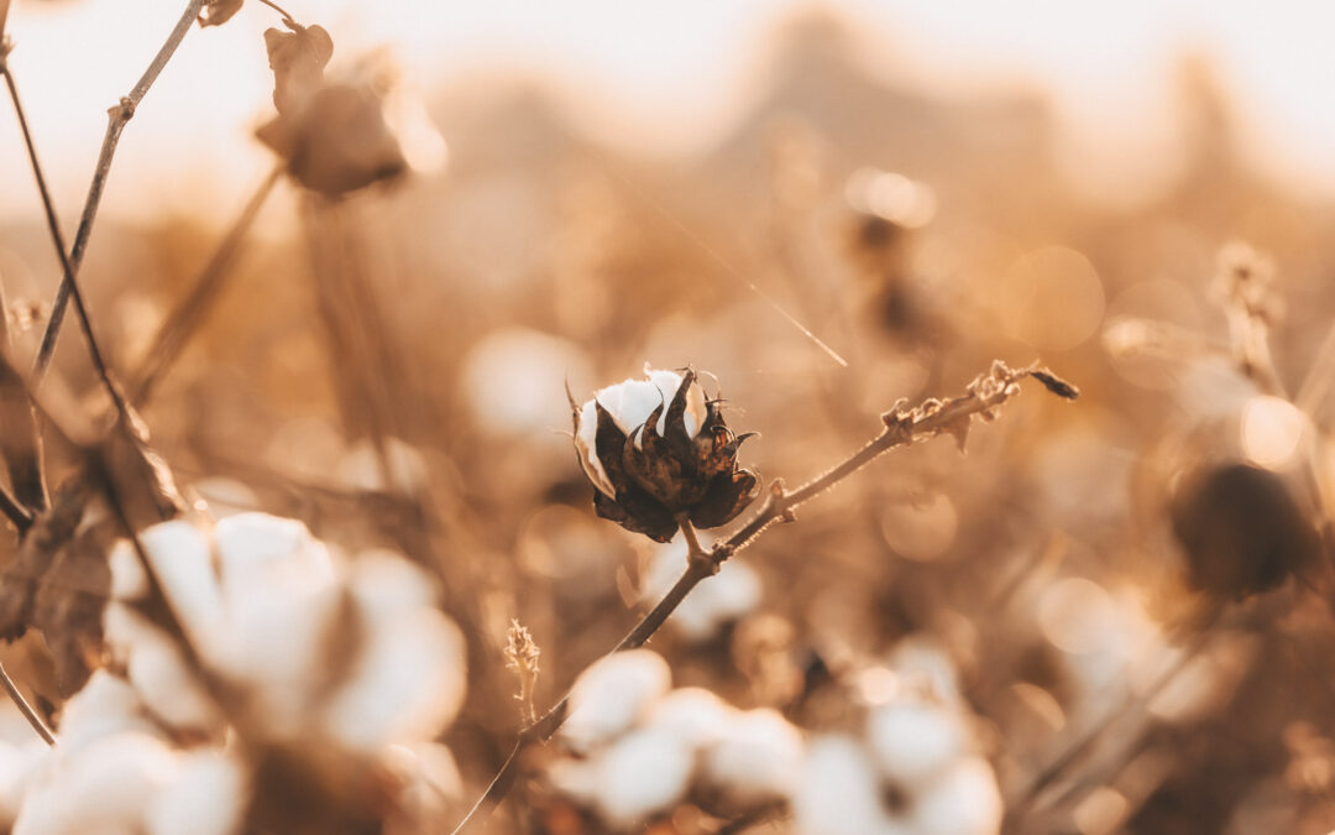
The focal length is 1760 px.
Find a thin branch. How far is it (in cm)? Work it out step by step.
Position in the image: (199, 297)
Edges: (135, 401), (282, 166)
Size in pixels = √((282 − 135)² + (401 − 166)²) = 277 px
Actual size ≈ 8.1 cm
Distance = focal length × actual size / size in pixels = 1760 × 8.1 / 277 = 51.5 cm
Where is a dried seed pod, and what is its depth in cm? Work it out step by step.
Position in the image: (661, 455)
Edges: (571, 397), (741, 511)
Size in pixels = √((741 − 571)² + (511 − 397)²) = 205 px
Actual size ≈ 4.8 cm
Distance = focal length × actual size / size in pixels = 1760 × 4.8 / 205 = 41.2 cm
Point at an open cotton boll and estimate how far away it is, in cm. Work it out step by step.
Position in the image: (276, 610)
Edges: (267, 516), (286, 730)
Size in pixels = √((286 − 267)² + (730 − 516)²) = 215 px
Actual size ≈ 4.3 cm
Distance = focal length × actual size / size in pixels = 1760 × 4.3 / 215 = 35.2 cm
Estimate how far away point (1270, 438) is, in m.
0.55
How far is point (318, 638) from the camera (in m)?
0.35
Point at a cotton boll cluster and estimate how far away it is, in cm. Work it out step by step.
Position in the image: (666, 746)
Edges: (563, 732), (797, 765)
Size in pixels = √((797 − 563)² + (765 − 732)²) = 236 px
Actual size ≈ 6.2 cm
Distance = focal length × actual size / size in pixels = 1760 × 6.2 / 236 = 46.2 cm
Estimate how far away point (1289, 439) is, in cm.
54.0
